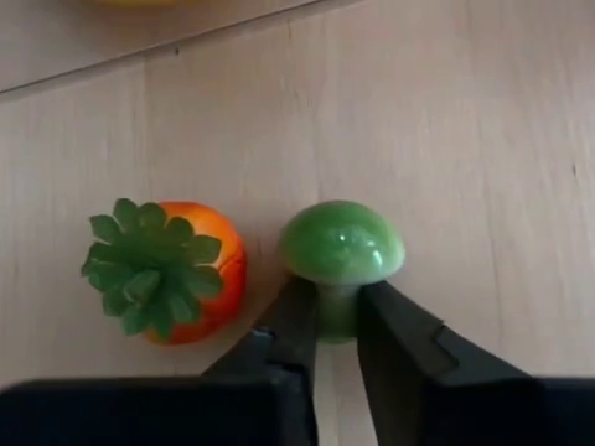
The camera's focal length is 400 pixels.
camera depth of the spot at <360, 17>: 0.115m.
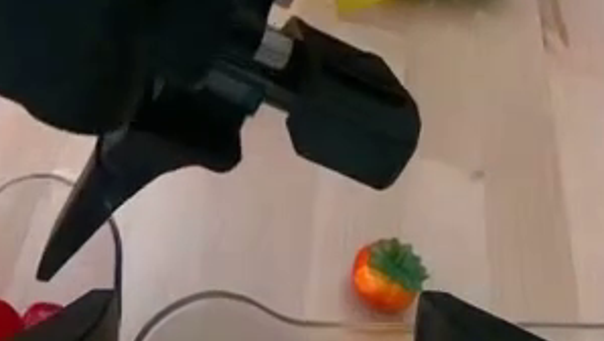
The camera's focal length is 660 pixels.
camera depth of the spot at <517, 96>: 0.424m.
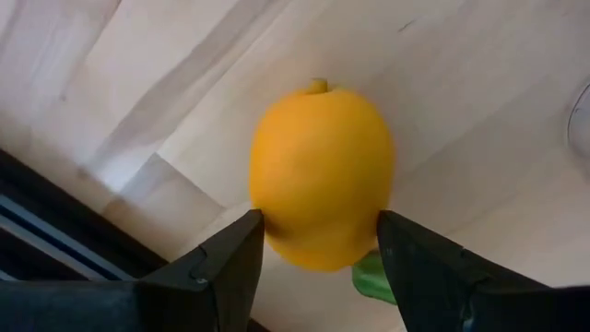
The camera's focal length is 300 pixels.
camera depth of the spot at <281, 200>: 0.104m.
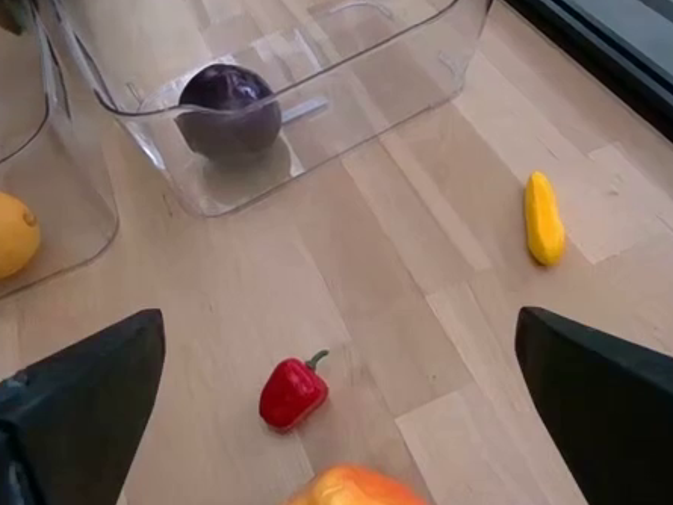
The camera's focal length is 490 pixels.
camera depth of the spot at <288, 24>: 0.428m.
